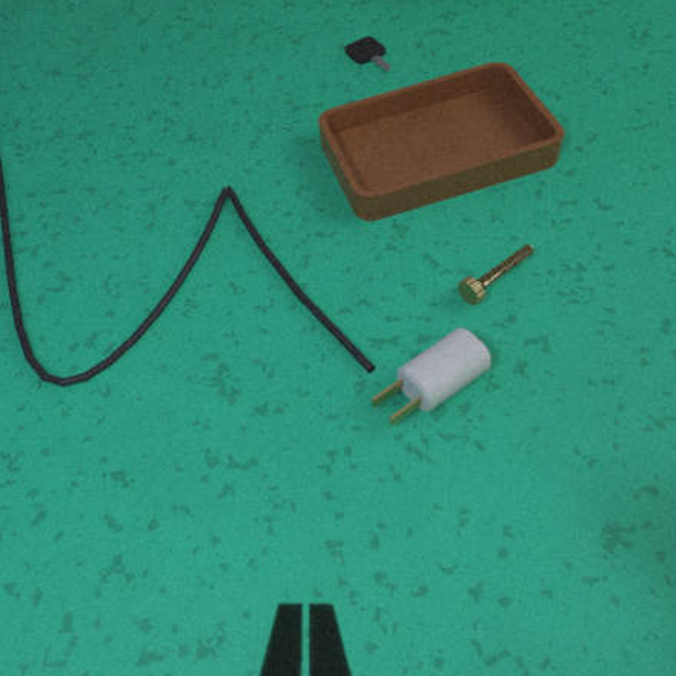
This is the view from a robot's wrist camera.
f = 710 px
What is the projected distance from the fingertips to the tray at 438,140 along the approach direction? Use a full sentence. For the fingertips to be even with the tray at 438,140, the arm must advance 38.0 cm.
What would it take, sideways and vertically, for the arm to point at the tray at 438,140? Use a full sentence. The horizontal and vertical correction to target the tray at 438,140 is 7.9 cm to the right and 7.5 cm up.
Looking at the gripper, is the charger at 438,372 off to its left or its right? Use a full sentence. In this image, the charger at 438,372 sits on the gripper's right.
